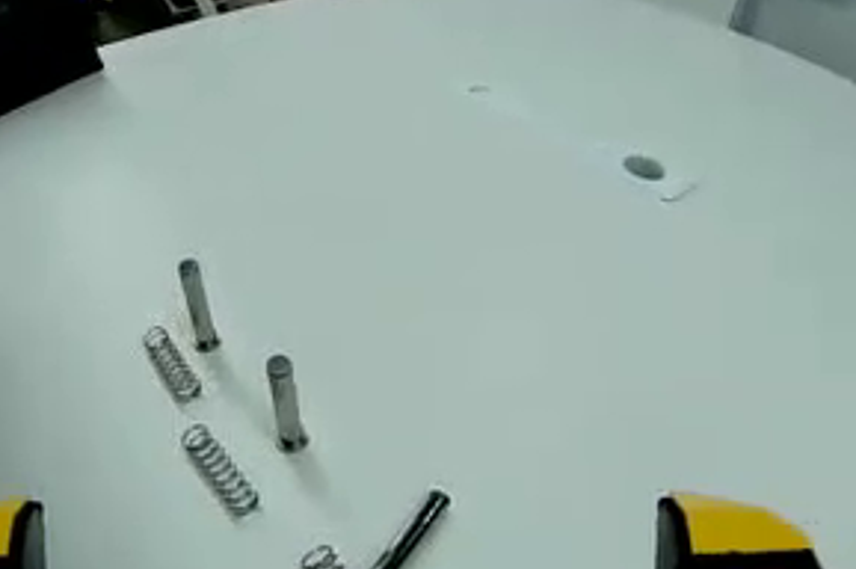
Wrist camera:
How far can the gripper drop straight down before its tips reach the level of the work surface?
5.5 inches.

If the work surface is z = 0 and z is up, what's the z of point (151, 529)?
0.0 inches.

